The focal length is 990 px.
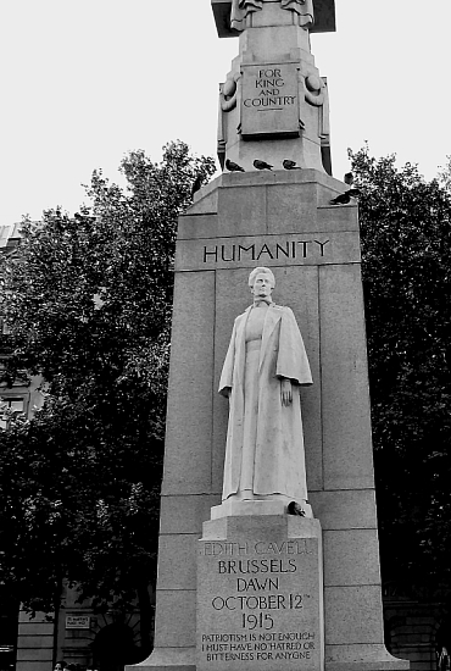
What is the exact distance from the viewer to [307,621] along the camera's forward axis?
929cm

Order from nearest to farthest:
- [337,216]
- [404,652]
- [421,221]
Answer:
[337,216] < [421,221] < [404,652]

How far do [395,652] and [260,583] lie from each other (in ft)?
81.6

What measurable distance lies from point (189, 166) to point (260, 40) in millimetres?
17479

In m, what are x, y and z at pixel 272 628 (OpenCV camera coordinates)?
(0.45, 2.81, 9.32)

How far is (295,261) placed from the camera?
11.8m

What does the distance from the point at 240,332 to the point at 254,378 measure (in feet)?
1.87

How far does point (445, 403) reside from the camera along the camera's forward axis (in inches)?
969

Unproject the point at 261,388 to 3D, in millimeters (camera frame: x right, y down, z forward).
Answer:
(383, 565, 10478)

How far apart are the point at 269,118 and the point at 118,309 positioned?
1603 cm

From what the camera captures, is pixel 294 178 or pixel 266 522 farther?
pixel 294 178

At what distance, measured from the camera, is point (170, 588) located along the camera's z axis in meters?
10.5

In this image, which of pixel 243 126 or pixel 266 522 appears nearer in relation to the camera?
pixel 266 522

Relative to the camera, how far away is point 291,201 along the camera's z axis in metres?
12.2

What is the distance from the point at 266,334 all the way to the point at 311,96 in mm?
4008

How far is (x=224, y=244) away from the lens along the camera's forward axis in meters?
12.1

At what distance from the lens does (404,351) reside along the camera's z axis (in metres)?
26.3

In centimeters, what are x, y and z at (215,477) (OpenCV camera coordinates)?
(-12, 158, 1094)

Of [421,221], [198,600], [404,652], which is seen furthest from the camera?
[404,652]

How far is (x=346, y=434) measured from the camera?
36.1 feet

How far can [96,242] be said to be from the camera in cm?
2959

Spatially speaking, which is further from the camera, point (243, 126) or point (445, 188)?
point (445, 188)

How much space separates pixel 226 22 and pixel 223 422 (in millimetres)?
6279
